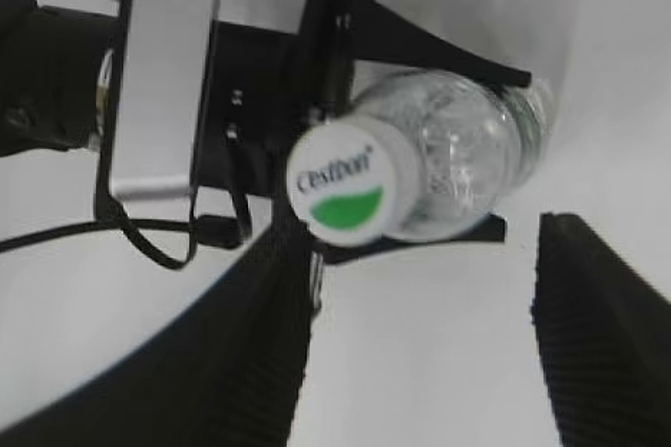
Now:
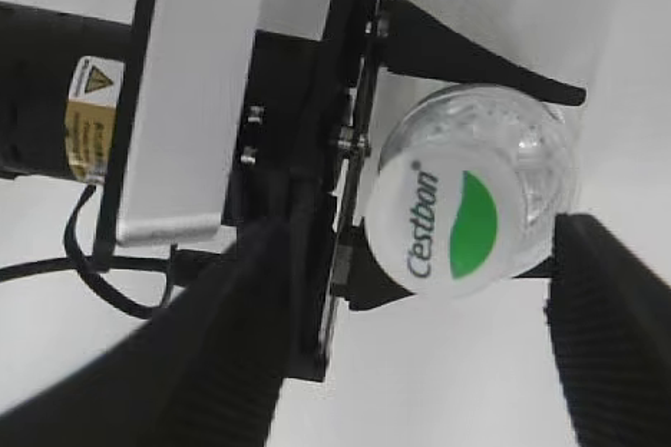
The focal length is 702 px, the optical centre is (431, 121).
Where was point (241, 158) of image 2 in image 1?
[227, 133]
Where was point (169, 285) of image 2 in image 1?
[193, 244]
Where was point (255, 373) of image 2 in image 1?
on the gripper
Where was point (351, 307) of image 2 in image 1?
[328, 258]
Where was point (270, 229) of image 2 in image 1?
on the gripper
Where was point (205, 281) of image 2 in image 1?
on the gripper
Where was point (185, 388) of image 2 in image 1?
on the gripper
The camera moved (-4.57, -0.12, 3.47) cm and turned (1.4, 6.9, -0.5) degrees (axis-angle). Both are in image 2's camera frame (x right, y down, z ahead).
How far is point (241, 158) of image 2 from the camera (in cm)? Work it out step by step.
Same point in image 1: (227, 133)
Lens distortion: small
Corrected for the turn = (227, 133) rotated by (-1.4, -6.9, 0.5) degrees = (131, 149)
Shift in x = 131 - 241 = -110 px
Pixels from centre = 131 - 431 = -300 px
Depth = (focal length * move right - pixels from centre * move ahead) / shift = (702 * (-4.57) - (-300) * 3.47) / (-110) = (-3208.14 - (-1041)) / (-110) = -2167.14 / (-110) = 19.7 cm
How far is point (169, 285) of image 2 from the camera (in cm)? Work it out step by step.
Same point in image 1: (193, 244)
Lens distortion: small
Corrected for the turn = (193, 244) rotated by (-1.4, -6.9, 0.5) degrees = (92, 266)
Shift in x = 92 - 169 = -77 px
Pixels from centre = 92 - 431 = -339 px
Depth = (focal length * move right - pixels from centre * move ahead) / shift = (702 * (-4.57) - (-339) * 3.47) / (-77) = (-3208.14 - (-1176.33)) / (-77) = -2031.81 / (-77) = 26.4 cm
